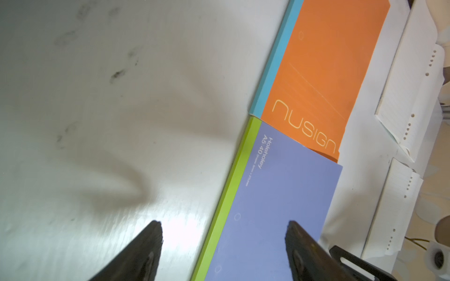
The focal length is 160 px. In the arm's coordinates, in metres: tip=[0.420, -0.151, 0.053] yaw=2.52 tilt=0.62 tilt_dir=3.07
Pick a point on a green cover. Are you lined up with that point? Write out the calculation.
Green cover: at (235, 177)
Going straight down, the gripper lands at: (201, 200)
Offset right in the picture ~ 0.030 m
Offset up in the picture ~ 0.013 m
Picture right, in the arm's axes = (cos(yaw), sin(yaw)) = (cos(2.52), sin(2.52)) = (-0.813, 0.582)
Picture up, in the arm's axes = (-sin(yaw), cos(yaw)) = (-0.582, -0.813)
Move = offset right * picture right + offset up * picture up = 0.030 * (-0.813, 0.582) + 0.013 * (-0.582, -0.813) = (-0.032, 0.007) m
Goal = tip + move = (0.420, -0.151) + (-0.032, 0.007) = (0.388, -0.144) m
Distance to move = sqrt((-0.032)**2 + 0.007**2) = 0.033 m
Lined up (within 0.02 m)? 0.033 >= 0.02, so no
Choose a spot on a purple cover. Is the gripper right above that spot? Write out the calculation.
Purple cover: at (286, 191)
Going straight down, the gripper lands at: (201, 200)
Offset right in the picture ~ 0.098 m
Offset up in the picture ~ -0.016 m, ignoring height (the point only appears above the landing spot because of the viewpoint)
Picture right, in the arm's axes = (cos(yaw), sin(yaw)) = (cos(2.52), sin(2.52)) = (-0.813, 0.582)
Picture up, in the arm's axes = (-sin(yaw), cos(yaw)) = (-0.582, -0.813)
Move = offset right * picture right + offset up * picture up = 0.098 * (-0.813, 0.582) + (-0.016) * (-0.582, -0.813) = (-0.070, 0.070) m
Goal = tip + move = (0.420, -0.151) + (-0.070, 0.070) = (0.350, -0.081) m
Distance to move = sqrt((-0.070)**2 + 0.070**2) = 0.099 m
Lined up (within 0.02 m)? 0.099 >= 0.02, so no
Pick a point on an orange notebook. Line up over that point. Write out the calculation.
Orange notebook: at (327, 37)
Going straight down, the gripper lands at: (201, 200)
Offset right in the picture ~ 0.142 m
Offset up in the picture ~ 0.139 m
Picture right, in the arm's axes = (cos(yaw), sin(yaw)) = (cos(2.52), sin(2.52)) = (-0.813, 0.582)
Picture up, in the arm's axes = (-sin(yaw), cos(yaw)) = (-0.582, -0.813)
Move = offset right * picture right + offset up * picture up = 0.142 * (-0.813, 0.582) + 0.139 * (-0.582, -0.813) = (-0.196, -0.030) m
Goal = tip + move = (0.420, -0.151) + (-0.196, -0.030) = (0.224, -0.181) m
Distance to move = sqrt((-0.196)**2 + (-0.030)**2) = 0.198 m
Lined up before the move (within 0.02 m)? 0.198 >= 0.02, so no
